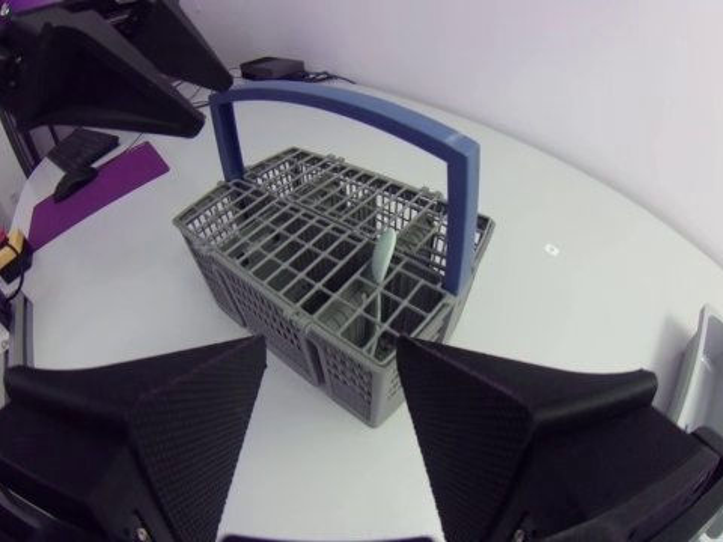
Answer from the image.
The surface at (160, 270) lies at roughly 38.1 centimeters from the camera.
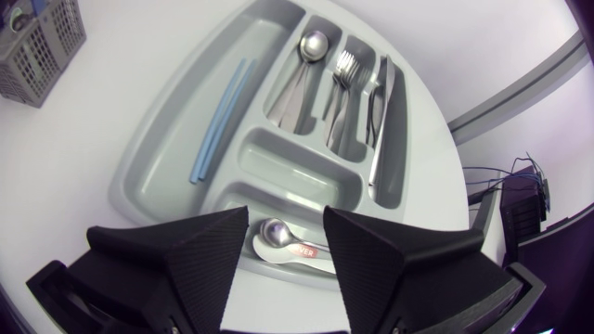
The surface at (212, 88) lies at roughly 22.9 centimeters from the camera.
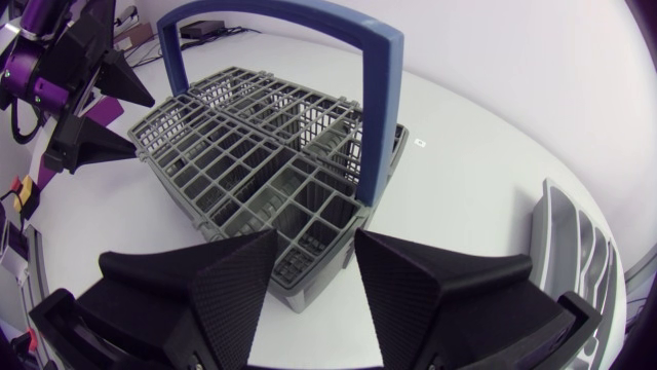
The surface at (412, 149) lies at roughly 33.4 centimeters from the camera.
